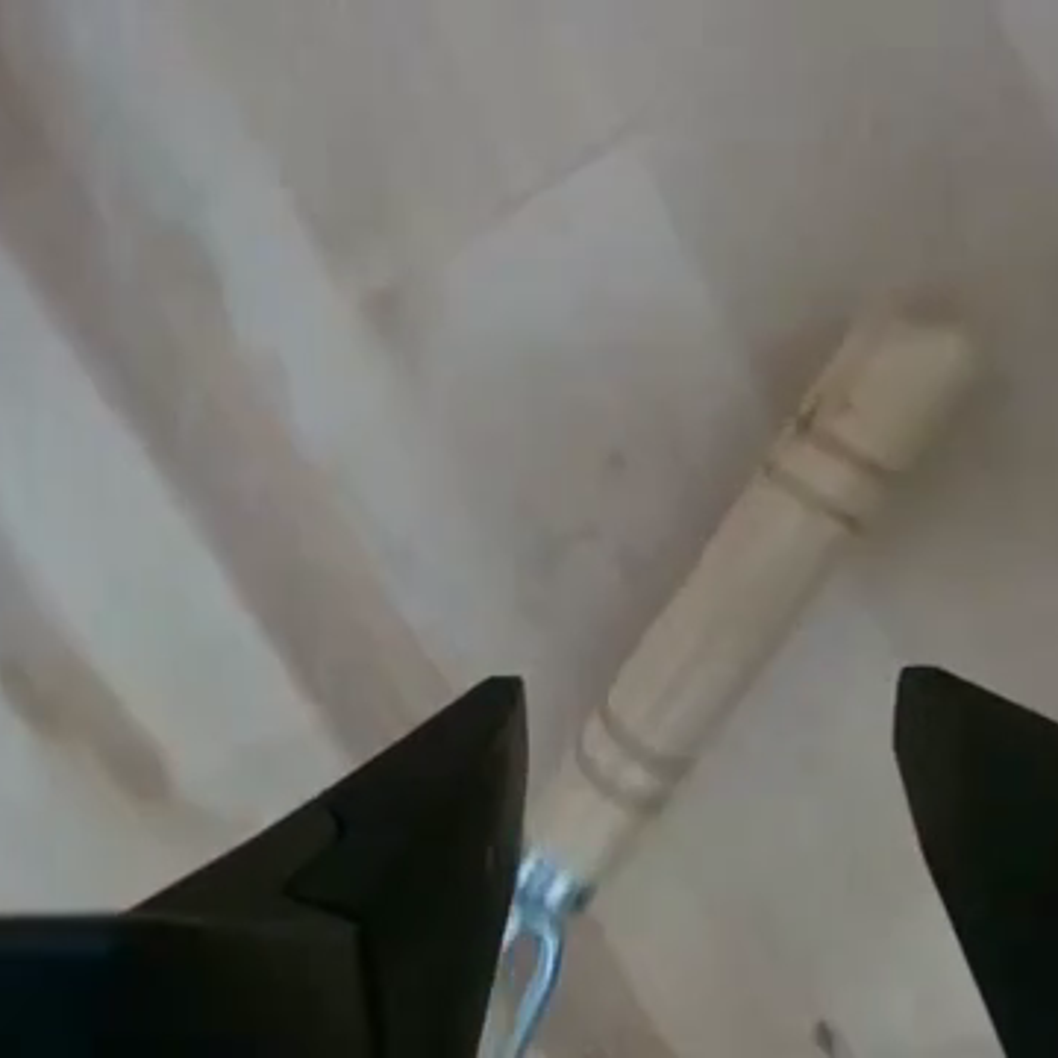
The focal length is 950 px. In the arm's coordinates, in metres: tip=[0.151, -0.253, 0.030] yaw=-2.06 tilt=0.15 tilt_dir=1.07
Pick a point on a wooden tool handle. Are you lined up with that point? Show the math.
Wooden tool handle: at (762, 577)
Spot straight below the gripper: (716, 605)
Gap right in the image ≈ 0.007 m
Gap up in the image ≈ 0.005 m
Image right, in the arm's axes = (cos(yaw), sin(yaw)) = (cos(-2.06), sin(-2.06)) = (-0.470, -0.883)
Image up, in the arm's axes = (-sin(yaw), cos(yaw)) = (0.883, -0.470)
Move = gap right × image right + gap up × image up = 0.007 × (-0.470, -0.883) + 0.005 × (0.883, -0.470) = (0.001, -0.009) m
Target = tip + move = (0.151, -0.253) + (0.001, -0.009) = (0.152, -0.262) m
Length of the move = √(0.001² + (-0.009)²) = 0.009 m
Lined up (within 0.02 m)? 0.009 < 0.02, so yes
